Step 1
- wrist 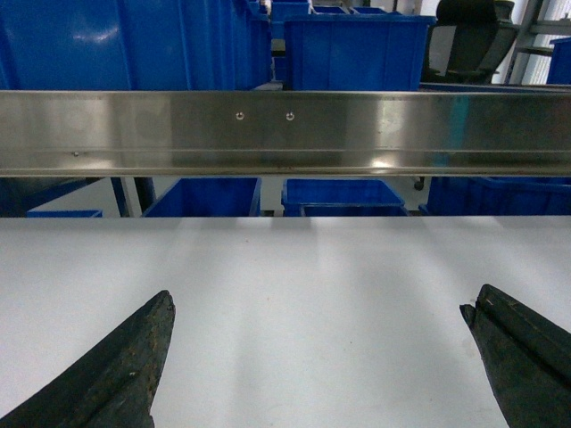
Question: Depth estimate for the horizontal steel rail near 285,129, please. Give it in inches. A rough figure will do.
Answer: The horizontal steel rail near 285,129 sits about 17 inches away.

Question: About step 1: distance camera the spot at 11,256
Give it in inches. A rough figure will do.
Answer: The depth is 17 inches.

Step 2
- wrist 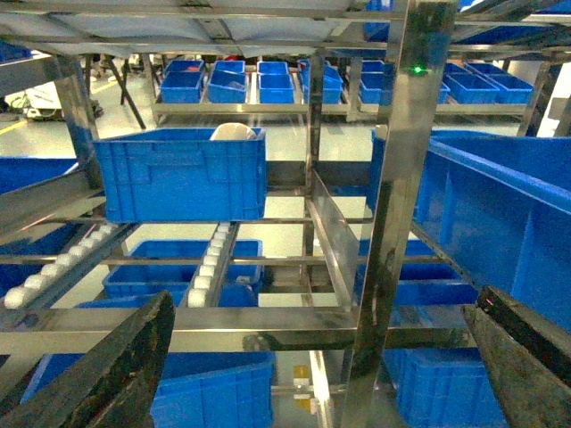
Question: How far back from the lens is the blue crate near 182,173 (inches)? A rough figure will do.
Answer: 27 inches from the camera.

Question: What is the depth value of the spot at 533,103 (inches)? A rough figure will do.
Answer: Maybe 41 inches.

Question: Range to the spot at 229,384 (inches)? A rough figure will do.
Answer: 26 inches.

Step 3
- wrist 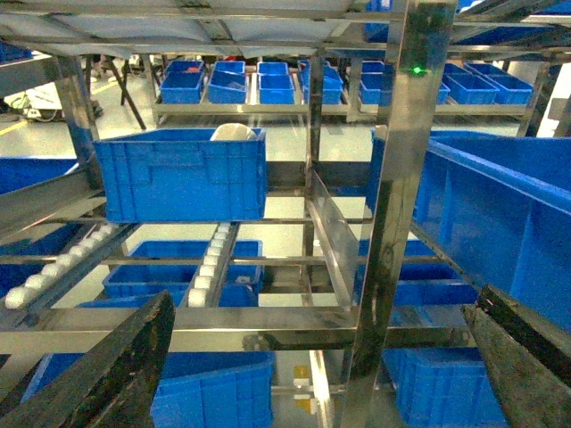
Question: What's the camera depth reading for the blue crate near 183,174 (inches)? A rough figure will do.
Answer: I'd say 27 inches.

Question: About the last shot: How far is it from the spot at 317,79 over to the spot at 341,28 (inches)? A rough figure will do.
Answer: Roughly 15 inches in a straight line.

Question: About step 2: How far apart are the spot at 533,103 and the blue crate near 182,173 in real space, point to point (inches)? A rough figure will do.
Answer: That's roughly 39 inches.

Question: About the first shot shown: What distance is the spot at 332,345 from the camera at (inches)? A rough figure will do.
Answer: Looks like 13 inches.

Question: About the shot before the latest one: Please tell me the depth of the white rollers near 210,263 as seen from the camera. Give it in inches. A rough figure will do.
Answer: 23 inches.

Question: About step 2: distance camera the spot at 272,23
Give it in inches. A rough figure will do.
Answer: Somewhere near 23 inches.

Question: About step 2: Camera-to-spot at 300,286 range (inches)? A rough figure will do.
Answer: 52 inches or so.

